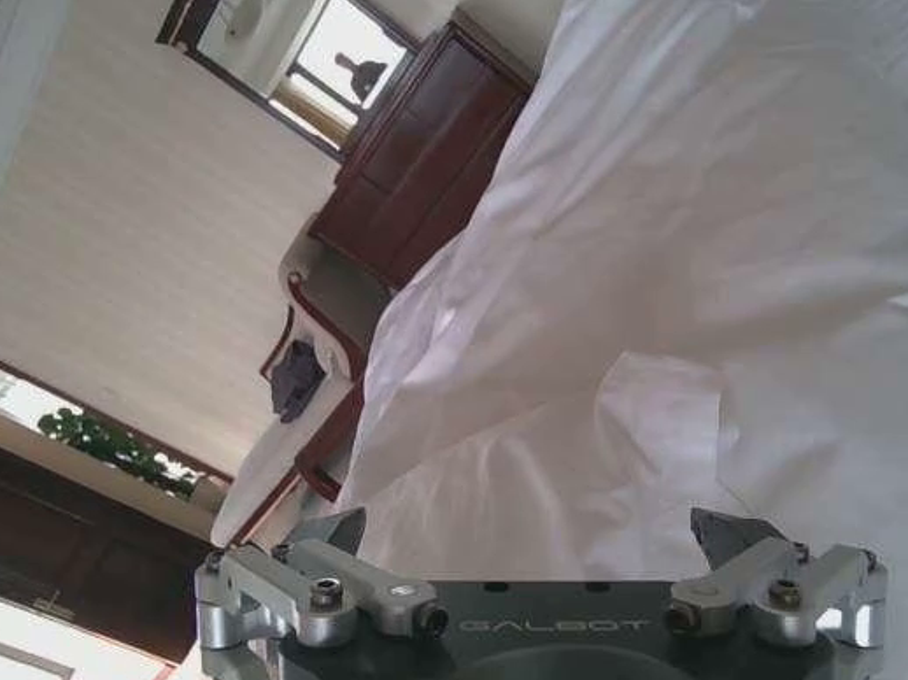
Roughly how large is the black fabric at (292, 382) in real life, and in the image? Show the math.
Physical size ~ 40.6 cm
Endpoints: (273, 411), (313, 351)
Size in pixels = sqrt((313 - 273)**2 + (411 - 351)**2) = 72 px
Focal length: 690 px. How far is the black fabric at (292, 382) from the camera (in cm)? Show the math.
Distance = focal length * physical size / size in pixels = 690 * 40.6 / 72 = 389.1 cm
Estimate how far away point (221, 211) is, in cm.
366.9
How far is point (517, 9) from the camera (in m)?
3.153
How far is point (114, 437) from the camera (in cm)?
464.8
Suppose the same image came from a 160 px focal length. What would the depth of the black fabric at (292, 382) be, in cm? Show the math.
Distance = focal length * physical size / size in pixels = 160 * 40.6 / 72 = 90.2 cm
